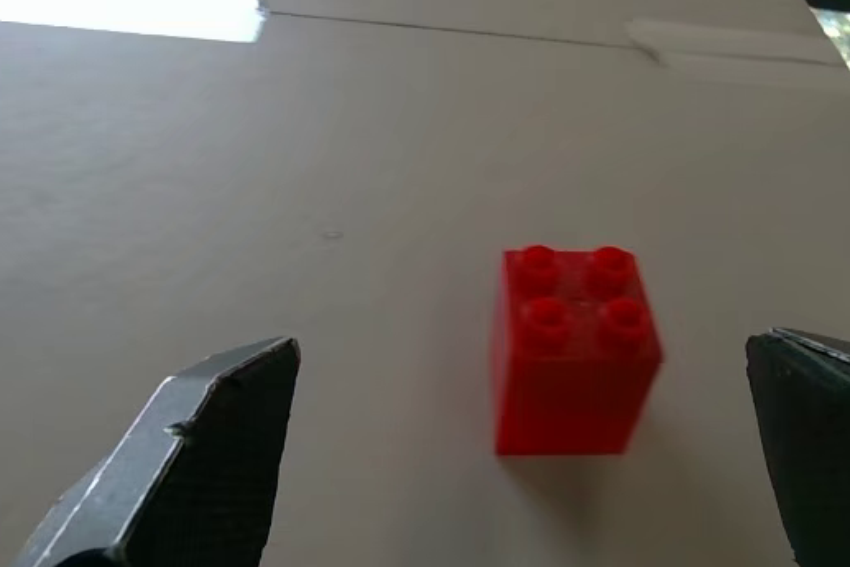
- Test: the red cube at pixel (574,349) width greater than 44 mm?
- No
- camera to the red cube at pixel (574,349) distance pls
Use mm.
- About 129 mm
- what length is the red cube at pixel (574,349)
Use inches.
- About 1.8 in
